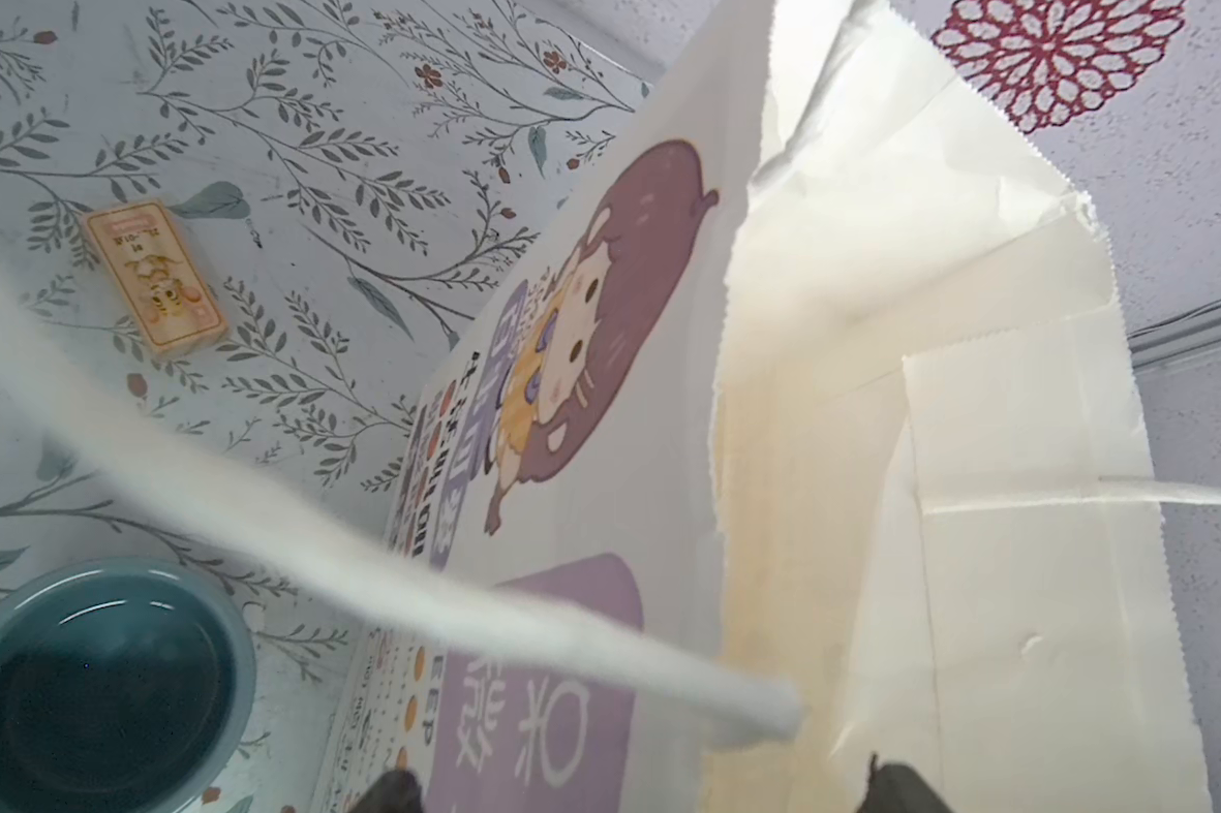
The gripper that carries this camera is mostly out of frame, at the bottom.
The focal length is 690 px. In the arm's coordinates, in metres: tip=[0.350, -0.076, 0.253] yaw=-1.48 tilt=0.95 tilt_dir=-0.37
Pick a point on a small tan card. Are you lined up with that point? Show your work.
Small tan card: at (138, 242)
Where the gripper would land if lowered straight down: (370, 737)
Gap right in the image ≈ -0.102 m
Gap up in the image ≈ 0.177 m
Image right, in the arm's axes = (cos(yaw), sin(yaw)) = (cos(-1.48), sin(-1.48)) = (0.091, -0.996)
Image up, in the arm's axes = (-sin(yaw), cos(yaw)) = (0.996, 0.091)
Move = gap right × image right + gap up × image up = -0.102 × (0.091, -0.996) + 0.177 × (0.996, 0.091) = (0.167, 0.118) m
Goal = tip + move = (0.350, -0.076) + (0.167, 0.118) = (0.517, 0.042) m
Length of the move = √(0.167² + 0.118²) = 0.204 m
Lined up (within 0.02 m)? 0.204 ≥ 0.02, so no
